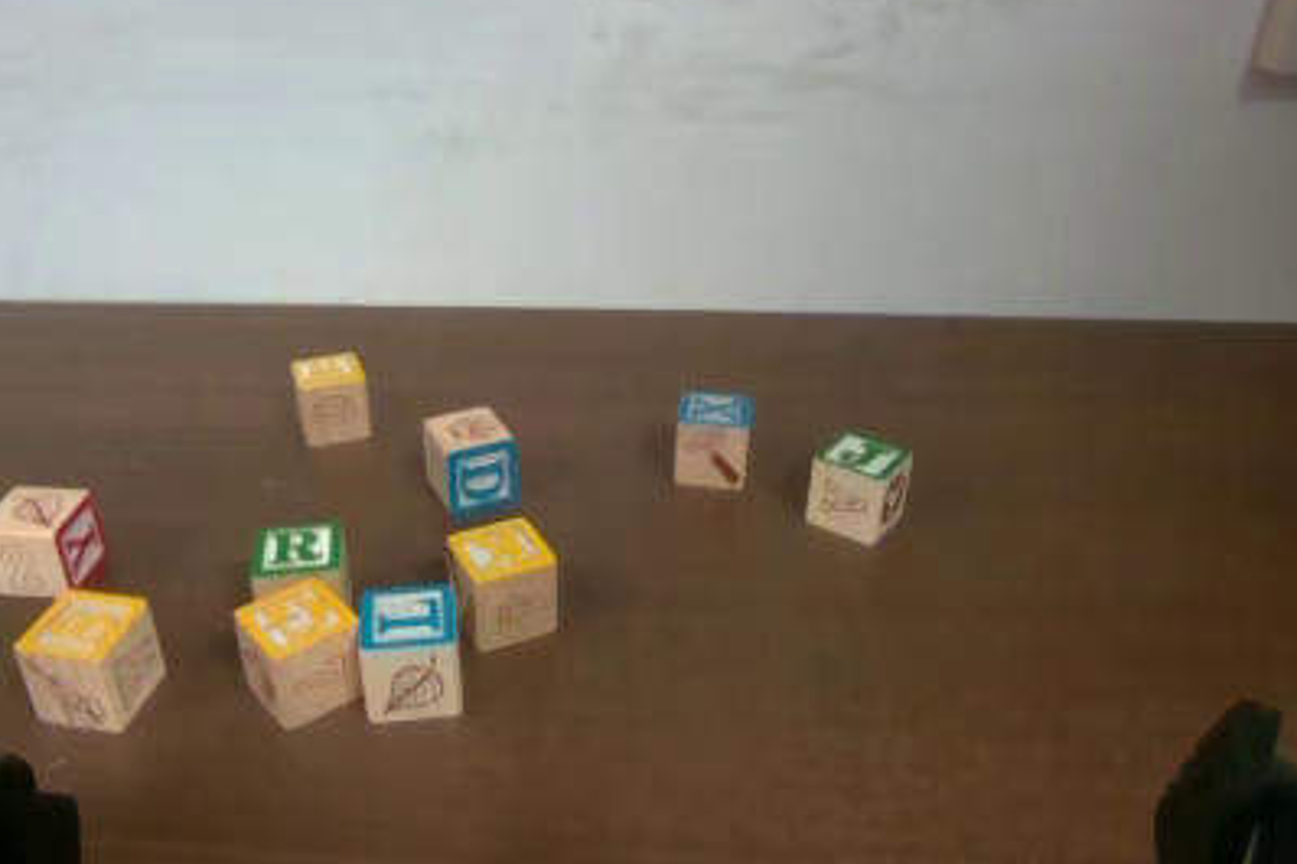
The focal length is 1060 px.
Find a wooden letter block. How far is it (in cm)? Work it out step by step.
Pixel: (294, 627)
Opposite edges: (277, 591), (328, 708)
Size in pixels = sqrt((328 - 277)**2 + (708 - 591)**2) = 128 px
Actual size ~ 4.1 cm
Depth = focal length * actual size / size in pixels = 1060 * 4.1 / 128 = 34.0 cm
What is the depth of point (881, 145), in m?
0.592
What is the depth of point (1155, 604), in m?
0.394
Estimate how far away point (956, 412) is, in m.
0.528
